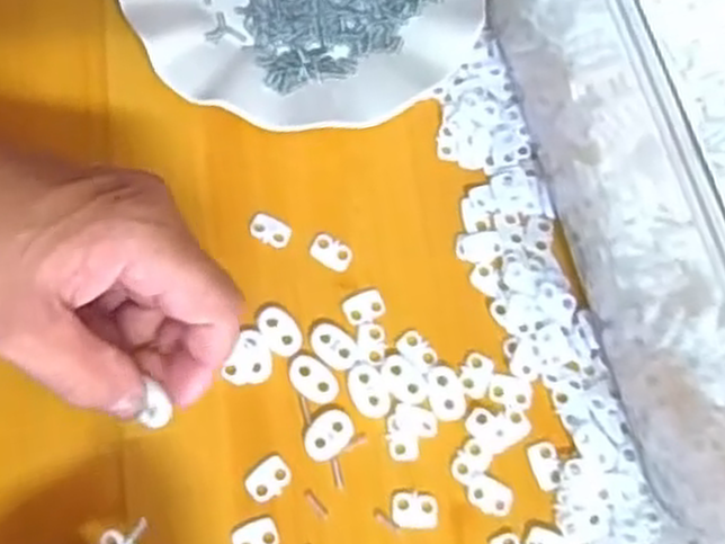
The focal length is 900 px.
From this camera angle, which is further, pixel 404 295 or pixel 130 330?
pixel 404 295

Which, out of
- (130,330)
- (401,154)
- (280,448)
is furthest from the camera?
(401,154)

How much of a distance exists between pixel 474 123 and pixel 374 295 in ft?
0.329

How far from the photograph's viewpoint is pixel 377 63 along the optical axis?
444 mm

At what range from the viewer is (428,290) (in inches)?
17.03

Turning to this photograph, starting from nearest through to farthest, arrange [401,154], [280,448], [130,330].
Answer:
1. [130,330]
2. [280,448]
3. [401,154]

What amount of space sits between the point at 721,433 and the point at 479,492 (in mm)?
108

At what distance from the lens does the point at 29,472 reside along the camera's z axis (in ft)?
1.235

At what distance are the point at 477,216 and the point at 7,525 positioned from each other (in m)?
0.250

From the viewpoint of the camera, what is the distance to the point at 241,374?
0.400m

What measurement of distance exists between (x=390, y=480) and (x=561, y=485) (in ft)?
0.238

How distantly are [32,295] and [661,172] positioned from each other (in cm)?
26.1

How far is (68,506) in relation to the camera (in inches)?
14.82

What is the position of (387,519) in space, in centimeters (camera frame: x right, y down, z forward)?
(0.8, 10.1, 40.4)

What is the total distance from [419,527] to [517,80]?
214 millimetres

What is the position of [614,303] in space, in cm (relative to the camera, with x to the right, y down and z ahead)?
(10.8, 1.1, 43.2)

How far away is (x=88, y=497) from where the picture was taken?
0.379m

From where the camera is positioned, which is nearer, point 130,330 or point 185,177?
point 130,330

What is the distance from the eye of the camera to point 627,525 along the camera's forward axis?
420mm

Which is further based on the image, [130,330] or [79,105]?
[79,105]

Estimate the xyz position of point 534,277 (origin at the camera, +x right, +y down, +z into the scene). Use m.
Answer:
(0.076, 0.001, 0.439)

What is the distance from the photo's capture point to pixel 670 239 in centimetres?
40.1

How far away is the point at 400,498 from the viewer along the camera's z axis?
0.406 m
